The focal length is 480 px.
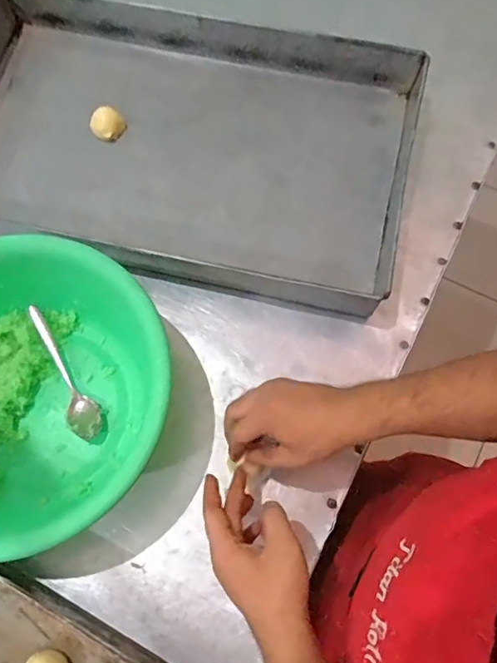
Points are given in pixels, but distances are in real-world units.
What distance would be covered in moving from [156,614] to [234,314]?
34.8cm

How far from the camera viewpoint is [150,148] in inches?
26.18

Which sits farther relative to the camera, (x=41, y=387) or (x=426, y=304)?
(x=426, y=304)

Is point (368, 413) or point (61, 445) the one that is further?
point (61, 445)

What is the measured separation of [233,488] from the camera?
0.479 m

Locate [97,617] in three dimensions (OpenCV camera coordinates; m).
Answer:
(-0.156, 0.295, 0.462)

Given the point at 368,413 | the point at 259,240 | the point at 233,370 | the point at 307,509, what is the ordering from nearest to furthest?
the point at 368,413
the point at 307,509
the point at 233,370
the point at 259,240

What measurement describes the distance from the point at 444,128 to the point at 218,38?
1.096 feet

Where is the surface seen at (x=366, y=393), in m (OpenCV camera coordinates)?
(0.104, 0.057, 0.431)

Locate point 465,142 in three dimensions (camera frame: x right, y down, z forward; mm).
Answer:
(296, -253, 709)

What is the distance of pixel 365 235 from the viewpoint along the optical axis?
64.3 cm

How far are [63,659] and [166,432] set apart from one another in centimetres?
24.9

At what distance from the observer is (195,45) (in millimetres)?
720

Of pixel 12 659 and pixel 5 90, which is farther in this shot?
pixel 5 90

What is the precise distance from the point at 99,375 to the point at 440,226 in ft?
1.555

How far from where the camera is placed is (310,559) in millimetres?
494

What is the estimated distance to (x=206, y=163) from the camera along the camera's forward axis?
655mm

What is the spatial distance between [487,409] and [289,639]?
0.801 ft

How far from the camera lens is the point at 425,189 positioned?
0.675m

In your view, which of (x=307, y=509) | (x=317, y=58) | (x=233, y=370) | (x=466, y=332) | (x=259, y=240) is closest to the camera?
(x=307, y=509)

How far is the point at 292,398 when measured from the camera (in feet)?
1.413

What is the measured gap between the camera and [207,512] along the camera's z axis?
423 millimetres

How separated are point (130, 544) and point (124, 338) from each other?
0.230m
